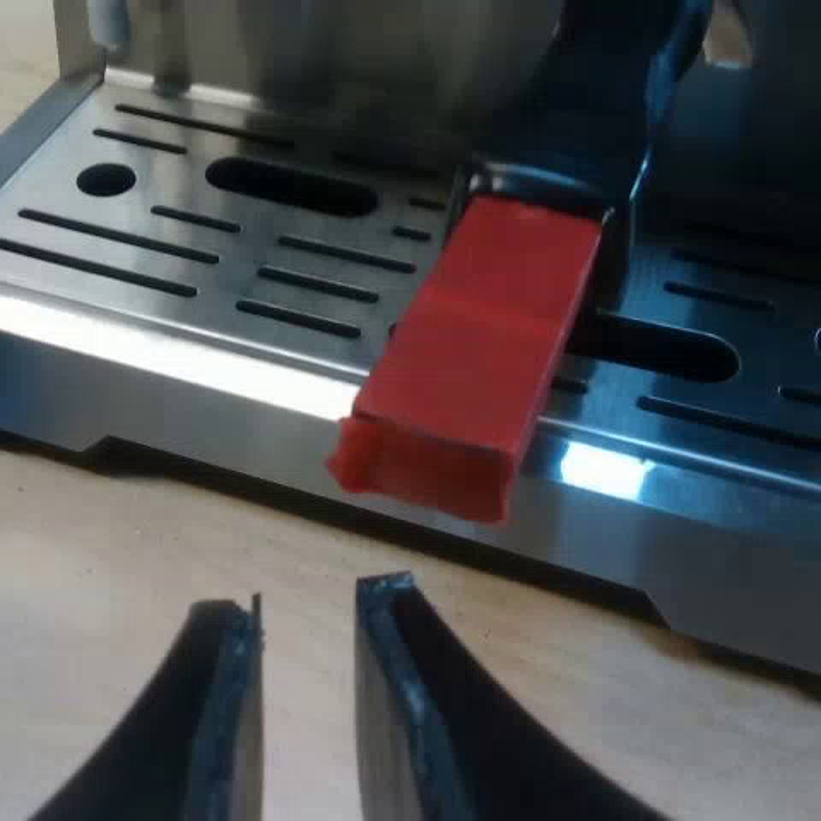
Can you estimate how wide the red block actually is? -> 0.8 inches
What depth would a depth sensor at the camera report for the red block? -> That's 5.2 inches.
